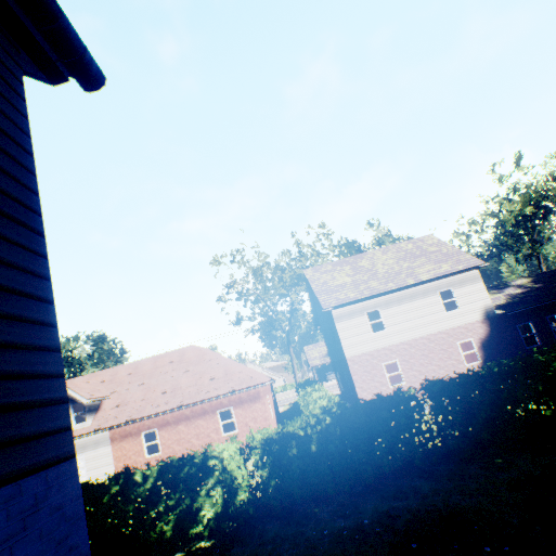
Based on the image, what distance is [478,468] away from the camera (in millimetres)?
8668

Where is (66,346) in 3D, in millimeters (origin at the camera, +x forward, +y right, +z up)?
(35964, -22117, -7279)

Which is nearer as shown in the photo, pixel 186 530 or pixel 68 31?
pixel 68 31

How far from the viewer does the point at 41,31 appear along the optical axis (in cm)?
292

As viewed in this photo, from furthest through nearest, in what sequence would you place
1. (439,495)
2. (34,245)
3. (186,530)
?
(186,530) → (439,495) → (34,245)

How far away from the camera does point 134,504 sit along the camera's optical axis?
886cm

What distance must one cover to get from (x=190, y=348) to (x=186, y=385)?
4584 mm

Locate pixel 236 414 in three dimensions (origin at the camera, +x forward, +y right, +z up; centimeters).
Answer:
(2166, -261, -879)

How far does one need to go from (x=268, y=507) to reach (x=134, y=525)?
11.5ft

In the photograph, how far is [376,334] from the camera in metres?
22.6

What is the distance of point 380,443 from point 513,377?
4.08 m

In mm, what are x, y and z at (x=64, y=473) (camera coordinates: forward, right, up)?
(1959, -1244, -1144)

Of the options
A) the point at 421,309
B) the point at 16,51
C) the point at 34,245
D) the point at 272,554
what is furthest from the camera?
the point at 421,309

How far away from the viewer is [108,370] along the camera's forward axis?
90.9 ft

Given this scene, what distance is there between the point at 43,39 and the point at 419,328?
23.1 m

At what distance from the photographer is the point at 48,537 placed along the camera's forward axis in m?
1.71

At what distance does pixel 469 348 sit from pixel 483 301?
18.1ft

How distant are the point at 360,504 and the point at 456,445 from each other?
3.19 m

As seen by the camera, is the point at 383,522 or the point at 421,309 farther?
the point at 421,309

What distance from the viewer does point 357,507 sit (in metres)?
8.37

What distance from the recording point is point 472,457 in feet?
29.0

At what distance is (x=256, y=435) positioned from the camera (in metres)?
9.48
